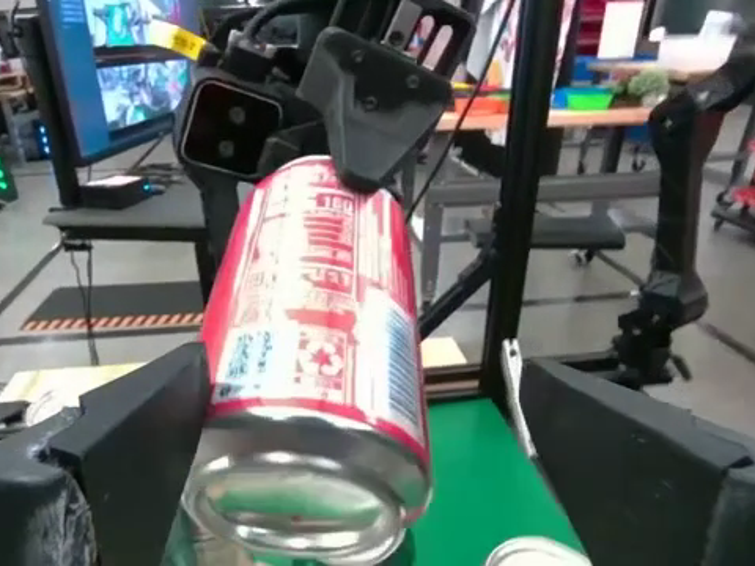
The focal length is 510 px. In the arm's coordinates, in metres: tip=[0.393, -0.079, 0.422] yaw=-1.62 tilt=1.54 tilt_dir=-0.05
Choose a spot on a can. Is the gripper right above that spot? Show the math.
Can: at (310, 478)
Going straight down, the gripper lands at: (367, 402)
Error right in the picture ≈ -0.013 m
Error up in the picture ≈ -0.010 m
Picture right, in the arm's axes = (cos(yaw), sin(yaw)) = (cos(-1.62), sin(-1.62)) = (-0.049, -0.999)
Picture up, in the arm's axes = (-sin(yaw), cos(yaw)) = (0.999, -0.049)
Move = error right * picture right + error up * picture up = -0.013 * (-0.049, -0.999) + (-0.010) * (0.999, -0.049) = (-0.009, 0.013) m
Goal = tip + move = (0.393, -0.079) + (-0.009, 0.013) = (0.384, -0.066) m
Length of the move = sqrt((-0.009)^2 + 0.013^2) = 0.016 m
Lined up (within 0.02 m)? 0.016 < 0.02, so yes
